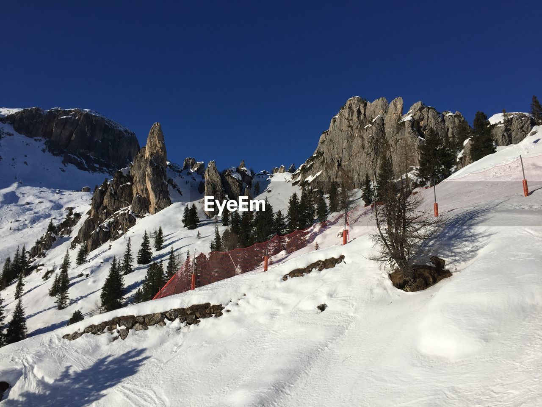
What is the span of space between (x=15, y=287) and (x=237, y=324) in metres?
88.3

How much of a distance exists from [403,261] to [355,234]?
13666 millimetres

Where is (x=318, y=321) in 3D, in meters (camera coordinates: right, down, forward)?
(1.74, 4.37, 11.65)

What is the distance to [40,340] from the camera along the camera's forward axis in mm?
15422

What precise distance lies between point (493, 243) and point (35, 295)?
77058 mm

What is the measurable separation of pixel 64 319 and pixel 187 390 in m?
50.0

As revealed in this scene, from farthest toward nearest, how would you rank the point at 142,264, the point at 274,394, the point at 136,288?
1. the point at 142,264
2. the point at 136,288
3. the point at 274,394

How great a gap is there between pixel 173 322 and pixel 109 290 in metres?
38.0

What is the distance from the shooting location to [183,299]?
15.1 m

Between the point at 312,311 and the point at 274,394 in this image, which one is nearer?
the point at 274,394

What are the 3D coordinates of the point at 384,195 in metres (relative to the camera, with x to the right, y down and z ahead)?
(4.93, -0.34, 13.68)

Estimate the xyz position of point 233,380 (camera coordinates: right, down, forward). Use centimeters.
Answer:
(-117, 554, 989)

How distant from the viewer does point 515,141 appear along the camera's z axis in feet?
235

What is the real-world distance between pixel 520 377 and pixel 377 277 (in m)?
7.21

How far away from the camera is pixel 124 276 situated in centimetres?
5612

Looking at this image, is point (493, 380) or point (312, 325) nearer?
point (493, 380)

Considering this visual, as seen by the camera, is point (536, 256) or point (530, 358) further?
point (536, 256)

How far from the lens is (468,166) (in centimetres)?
3734

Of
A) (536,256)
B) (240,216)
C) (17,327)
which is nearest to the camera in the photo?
(536,256)

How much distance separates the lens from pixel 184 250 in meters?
59.8

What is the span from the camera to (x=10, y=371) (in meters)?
12.6

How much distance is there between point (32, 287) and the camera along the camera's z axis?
229 ft

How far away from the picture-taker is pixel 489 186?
25.1 meters
